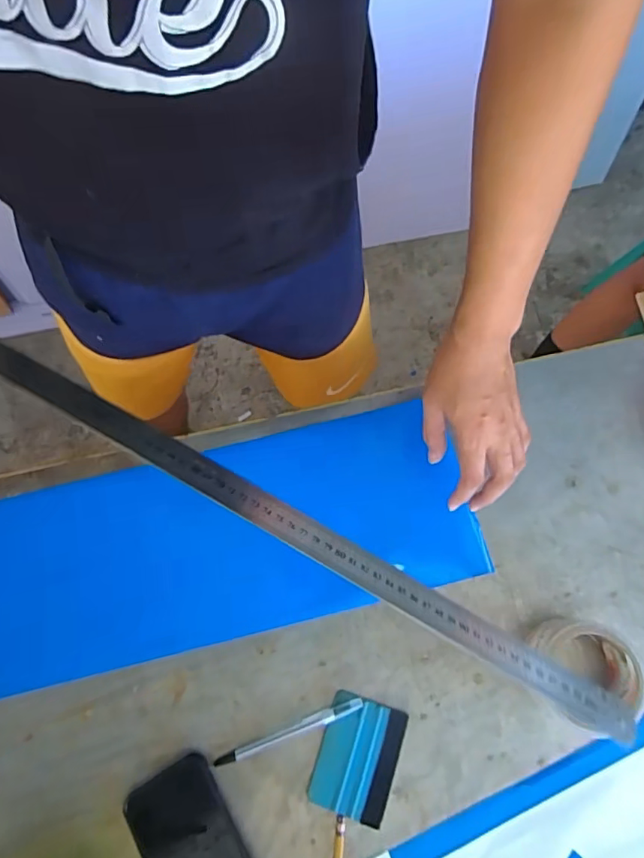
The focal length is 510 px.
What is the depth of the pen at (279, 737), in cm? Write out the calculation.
Edge pixels: (214, 767), (363, 701)
Actual size across the view ≈ 15.5 cm
Size in the image = √((363 − 214)² + (767 − 701)²) = 163 px
Depth = focal length × actual size ÷ size in the image = 510 × 15.5 ÷ 163 = 48.5 cm
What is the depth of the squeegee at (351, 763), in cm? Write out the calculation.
Edge pixels: (375, 701), (341, 816)
Actual size across the view ≈ 11.3 cm
Size in the image = √((375 − 341)² + (816 − 701)²) = 120 px
Depth = focal length × actual size ÷ size in the image = 510 × 11.3 ÷ 120 = 48.0 cm
